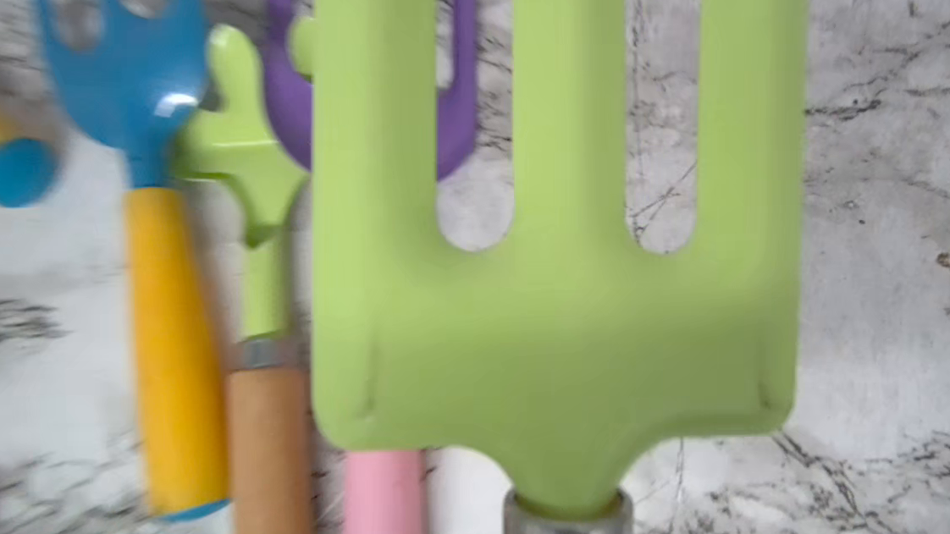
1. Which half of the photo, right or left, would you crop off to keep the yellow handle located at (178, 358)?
Right.
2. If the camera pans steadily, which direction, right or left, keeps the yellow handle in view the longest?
Left.
